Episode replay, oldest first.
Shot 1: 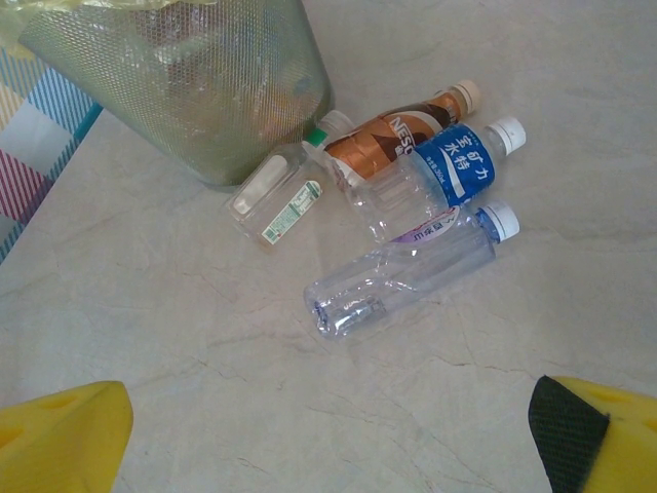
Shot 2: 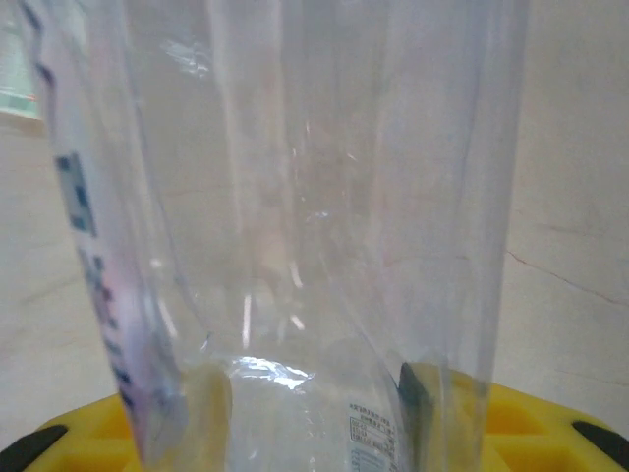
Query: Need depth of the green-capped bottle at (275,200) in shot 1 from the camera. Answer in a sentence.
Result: That's 43.6 centimetres.
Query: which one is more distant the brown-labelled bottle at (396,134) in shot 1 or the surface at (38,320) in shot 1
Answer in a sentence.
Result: My answer is the surface at (38,320) in shot 1.
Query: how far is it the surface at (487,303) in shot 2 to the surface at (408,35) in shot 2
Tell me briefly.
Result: Just about 12.1 centimetres.
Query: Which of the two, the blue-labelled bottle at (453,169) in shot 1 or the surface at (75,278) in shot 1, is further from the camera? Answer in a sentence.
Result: The surface at (75,278) in shot 1 lies farther out.
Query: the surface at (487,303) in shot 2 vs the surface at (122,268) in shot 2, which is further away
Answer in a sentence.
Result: The surface at (122,268) in shot 2 is further.
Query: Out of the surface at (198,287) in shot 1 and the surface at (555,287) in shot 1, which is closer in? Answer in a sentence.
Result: The nearer one is the surface at (555,287) in shot 1.
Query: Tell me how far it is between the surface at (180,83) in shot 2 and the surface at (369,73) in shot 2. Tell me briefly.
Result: Around 8.9 centimetres, point to point.
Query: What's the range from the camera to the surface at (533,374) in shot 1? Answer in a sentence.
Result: It's about 30.1 centimetres away.
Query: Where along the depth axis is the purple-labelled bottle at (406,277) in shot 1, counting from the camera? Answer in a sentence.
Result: It's 33.1 centimetres away.
